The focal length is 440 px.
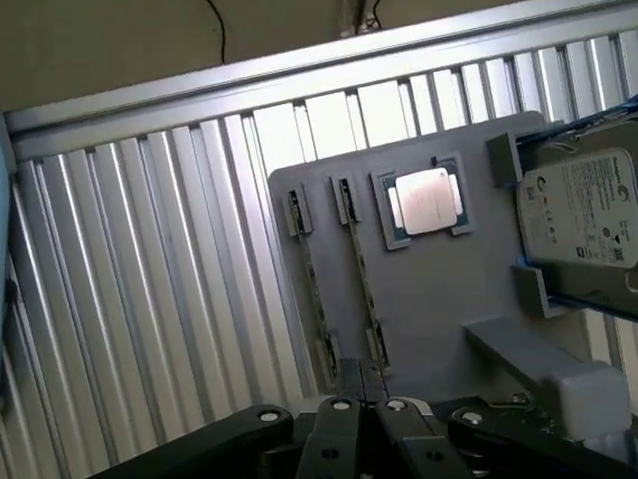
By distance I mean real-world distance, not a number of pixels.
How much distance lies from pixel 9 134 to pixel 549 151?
1.239 ft

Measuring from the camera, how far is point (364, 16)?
731mm

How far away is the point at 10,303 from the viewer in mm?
333

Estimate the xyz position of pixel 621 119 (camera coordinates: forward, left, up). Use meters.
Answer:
(0.202, -0.141, 0.056)

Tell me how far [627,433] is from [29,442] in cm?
46.8

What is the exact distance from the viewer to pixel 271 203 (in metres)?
0.33

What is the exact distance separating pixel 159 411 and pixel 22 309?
0.13 meters

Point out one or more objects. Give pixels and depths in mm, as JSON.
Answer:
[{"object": "flat grey plastic parts tray", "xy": [444, 297], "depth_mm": 325}]

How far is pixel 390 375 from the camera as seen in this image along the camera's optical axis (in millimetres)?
327

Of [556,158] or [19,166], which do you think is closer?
[556,158]

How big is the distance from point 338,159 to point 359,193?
0.03 metres

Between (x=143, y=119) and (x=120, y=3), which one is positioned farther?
(x=120, y=3)

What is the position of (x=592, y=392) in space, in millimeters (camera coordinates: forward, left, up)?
(189, -120, -67)

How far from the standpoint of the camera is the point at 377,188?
31.1 cm

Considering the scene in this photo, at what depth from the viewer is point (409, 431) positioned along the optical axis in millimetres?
95

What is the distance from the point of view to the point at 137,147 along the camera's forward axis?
32.9 centimetres

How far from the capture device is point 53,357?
33.6 cm

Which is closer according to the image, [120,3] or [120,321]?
[120,321]
